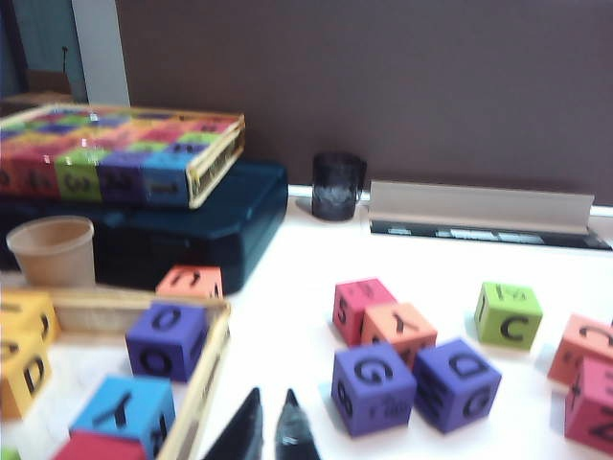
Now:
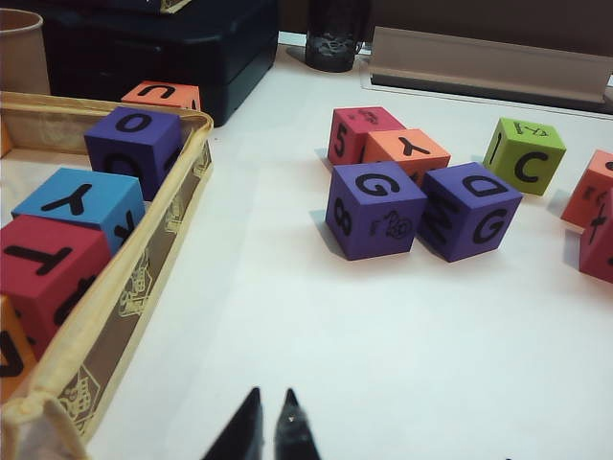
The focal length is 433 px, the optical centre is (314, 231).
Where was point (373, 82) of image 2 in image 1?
[372, 231]
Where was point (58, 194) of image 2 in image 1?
[105, 405]
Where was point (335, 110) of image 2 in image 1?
[337, 285]
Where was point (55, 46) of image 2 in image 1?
[101, 240]
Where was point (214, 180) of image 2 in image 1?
[232, 355]
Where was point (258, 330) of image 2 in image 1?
out of view
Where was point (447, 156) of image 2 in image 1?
[435, 333]
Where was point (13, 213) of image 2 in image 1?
[70, 431]
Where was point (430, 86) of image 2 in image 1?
[424, 231]
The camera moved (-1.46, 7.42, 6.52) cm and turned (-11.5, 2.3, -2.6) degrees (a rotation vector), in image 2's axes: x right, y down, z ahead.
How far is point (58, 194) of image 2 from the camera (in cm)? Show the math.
Match in image 1: (105, 405)
Lens distortion: small
With the camera's turn undone = (105, 405) rotated by (11.5, -2.3, 2.6) degrees = (90, 303)
Disparity in y = 303 - 194 = 109 px
Pixels from centre = 303 - 231 = 72 px
Depth = (focal length * move down - pixels from centre * move ahead) / disparity = (433 * 7.42 - 72 * 6.52) / 109 = (3212.86 - 469.44) / 109 = 2743.42 / 109 = 25.2 cm
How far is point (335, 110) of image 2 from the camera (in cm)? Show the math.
Match in image 1: (337, 285)
Lens distortion: small
With the camera's turn undone = (337, 285) rotated by (11.5, -2.3, 2.6) degrees = (319, 198)
Disparity in y = 198 - 110 = 88 px
Pixels from centre = 198 - 231 = -33 px
Depth = (focal length * move down - pixels from centre * move ahead) / disparity = (433 * 7.42 - (-33) * 6.52) / 88 = (3212.86 - (-215.16)) / 88 = 3428.02 / 88 = 39.0 cm
